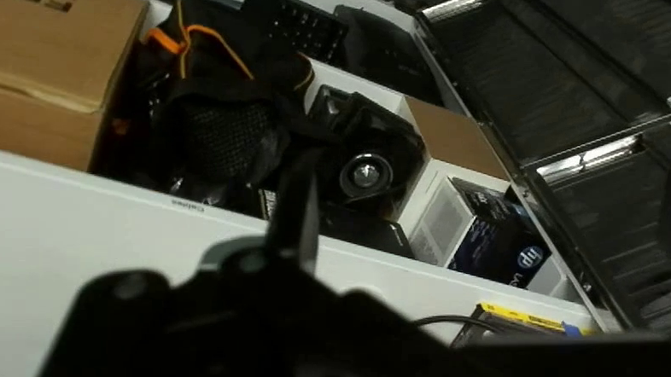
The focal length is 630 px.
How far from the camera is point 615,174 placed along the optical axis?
34.68 inches

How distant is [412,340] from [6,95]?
2.069ft

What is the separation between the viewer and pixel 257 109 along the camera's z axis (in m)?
0.757

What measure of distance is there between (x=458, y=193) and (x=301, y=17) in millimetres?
516

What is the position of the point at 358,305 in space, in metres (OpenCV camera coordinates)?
(0.004, 0.017, 0.094)

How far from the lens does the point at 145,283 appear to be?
0.107 meters

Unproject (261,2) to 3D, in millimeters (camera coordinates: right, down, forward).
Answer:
(-139, -355, 1207)

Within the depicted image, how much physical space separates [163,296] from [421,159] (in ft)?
2.797

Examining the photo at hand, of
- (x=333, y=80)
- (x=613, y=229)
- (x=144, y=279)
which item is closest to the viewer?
(x=144, y=279)

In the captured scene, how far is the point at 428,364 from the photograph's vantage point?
81mm

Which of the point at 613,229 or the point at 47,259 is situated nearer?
the point at 47,259

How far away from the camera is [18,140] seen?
649 mm

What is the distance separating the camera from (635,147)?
929 mm

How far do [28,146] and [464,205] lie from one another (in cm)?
54.1

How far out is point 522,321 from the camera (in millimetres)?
675

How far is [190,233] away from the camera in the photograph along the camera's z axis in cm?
54.2

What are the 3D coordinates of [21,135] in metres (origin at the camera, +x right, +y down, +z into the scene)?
(-0.304, -0.053, 0.647)

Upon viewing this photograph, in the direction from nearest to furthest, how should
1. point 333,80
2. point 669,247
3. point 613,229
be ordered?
point 669,247, point 613,229, point 333,80

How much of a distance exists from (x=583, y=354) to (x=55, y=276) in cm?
54.0

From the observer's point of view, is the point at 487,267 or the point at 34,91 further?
the point at 487,267

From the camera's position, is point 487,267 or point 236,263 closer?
point 236,263

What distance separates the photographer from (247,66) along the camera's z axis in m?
0.882

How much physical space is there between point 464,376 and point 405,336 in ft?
0.042
